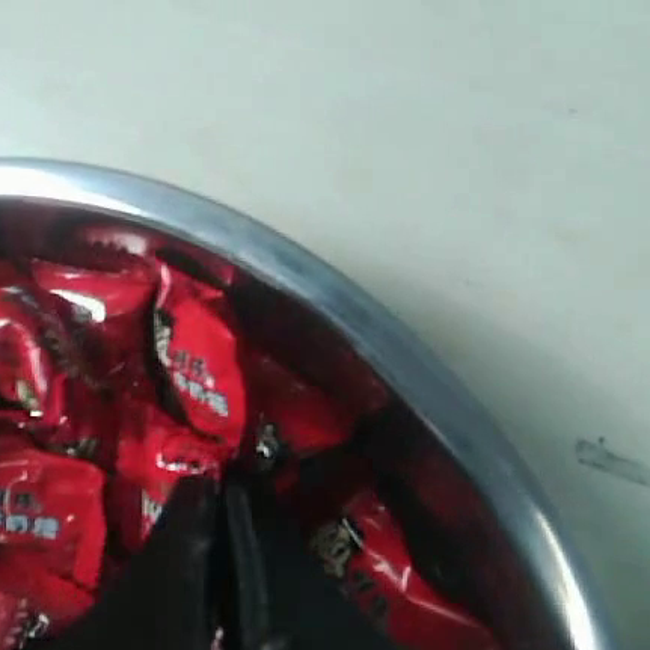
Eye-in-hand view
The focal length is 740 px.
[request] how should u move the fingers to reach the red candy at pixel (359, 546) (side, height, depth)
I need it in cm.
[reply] 2.2 right; 0.3 down; 0.1 back
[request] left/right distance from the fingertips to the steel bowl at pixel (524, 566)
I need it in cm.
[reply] 4.2 right
